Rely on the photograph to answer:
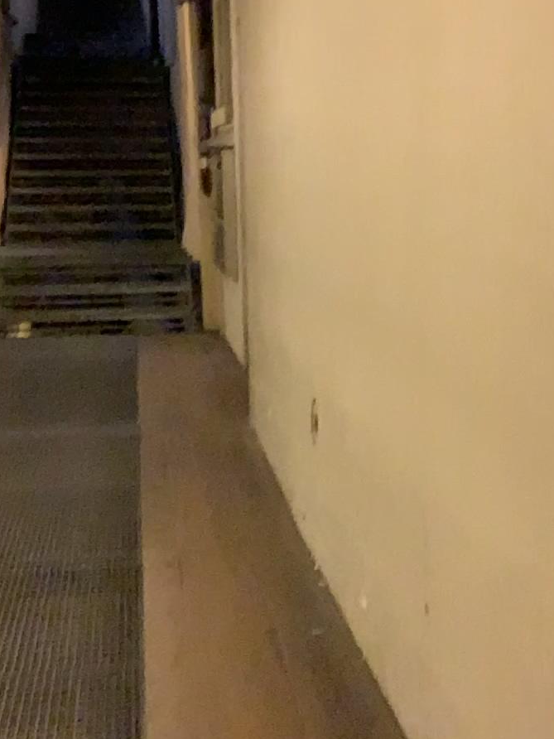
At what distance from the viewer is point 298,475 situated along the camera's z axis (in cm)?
453

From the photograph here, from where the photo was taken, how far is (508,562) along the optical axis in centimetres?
208

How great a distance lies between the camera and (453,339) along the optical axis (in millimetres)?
2357

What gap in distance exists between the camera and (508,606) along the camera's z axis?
2085mm

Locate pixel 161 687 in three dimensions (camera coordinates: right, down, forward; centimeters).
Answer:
(-29, 81, 344)

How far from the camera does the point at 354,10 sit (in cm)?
327

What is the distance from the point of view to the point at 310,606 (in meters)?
4.00

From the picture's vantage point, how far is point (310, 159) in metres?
3.95

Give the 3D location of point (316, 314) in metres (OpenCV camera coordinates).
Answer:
(0.12, -0.16, 3.88)

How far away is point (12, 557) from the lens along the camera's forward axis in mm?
4615

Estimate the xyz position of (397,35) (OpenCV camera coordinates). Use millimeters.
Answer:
(257, -713, 2787)

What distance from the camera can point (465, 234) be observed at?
89.3 inches
